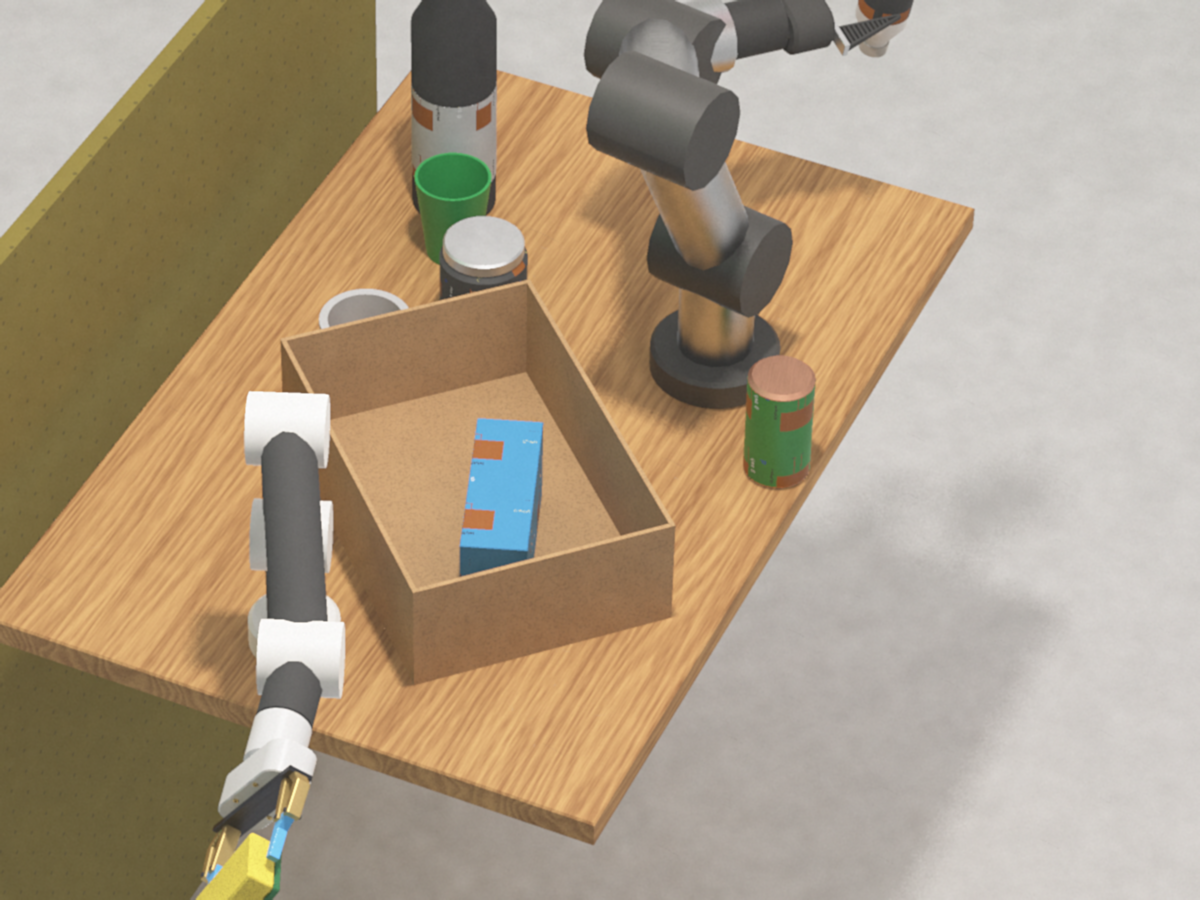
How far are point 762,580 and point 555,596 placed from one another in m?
1.45

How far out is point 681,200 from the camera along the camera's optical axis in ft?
14.41

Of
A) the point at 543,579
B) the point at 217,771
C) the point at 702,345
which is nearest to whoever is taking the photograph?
the point at 543,579

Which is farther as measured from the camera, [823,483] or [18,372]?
[823,483]

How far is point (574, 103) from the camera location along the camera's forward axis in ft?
16.36

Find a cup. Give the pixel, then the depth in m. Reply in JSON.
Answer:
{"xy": [450, 195], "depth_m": 4.786}

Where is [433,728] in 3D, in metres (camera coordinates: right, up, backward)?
(-0.154, -0.258, -4.285)

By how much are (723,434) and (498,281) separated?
27.3 centimetres

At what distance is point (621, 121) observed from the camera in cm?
429.6

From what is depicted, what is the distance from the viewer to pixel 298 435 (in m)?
4.15

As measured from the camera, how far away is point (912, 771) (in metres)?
5.51

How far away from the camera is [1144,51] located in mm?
6572

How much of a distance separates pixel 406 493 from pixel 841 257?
577mm

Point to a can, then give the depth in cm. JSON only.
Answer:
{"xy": [779, 421], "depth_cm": 447.3}

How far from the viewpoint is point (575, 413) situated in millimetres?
4524

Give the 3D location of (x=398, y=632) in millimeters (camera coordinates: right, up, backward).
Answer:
(-189, -171, -4334)

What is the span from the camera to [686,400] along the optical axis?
4.62 metres

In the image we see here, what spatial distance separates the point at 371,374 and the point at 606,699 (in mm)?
464

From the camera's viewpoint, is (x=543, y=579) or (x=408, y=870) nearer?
(x=543, y=579)
